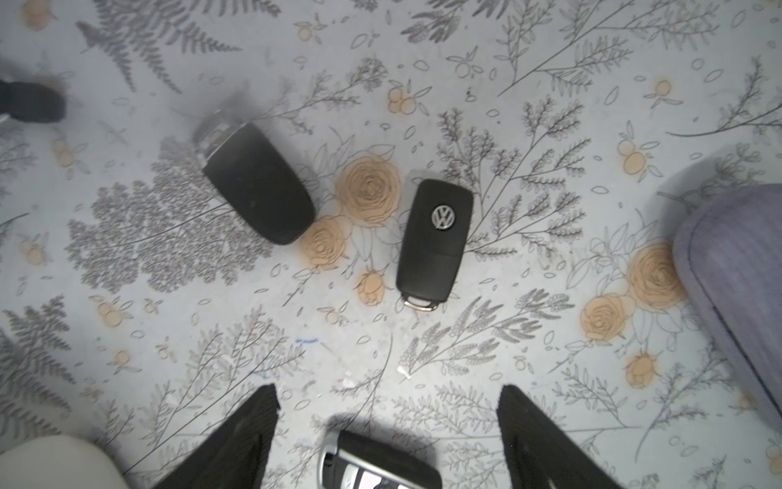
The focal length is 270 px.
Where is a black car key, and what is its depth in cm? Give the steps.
Position in the image: (441, 212)
Endpoints: (416, 309), (449, 183)
Span in the image = √((449 - 416)² + (309 - 183)²) = 130 px
True span ≈ 7.3 cm
Distance from the camera = focal length · true span / span in the image = 270 · 7.3 / 130 = 15.2 cm
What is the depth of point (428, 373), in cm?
17.3
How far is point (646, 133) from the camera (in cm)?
16.1
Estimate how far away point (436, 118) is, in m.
0.163
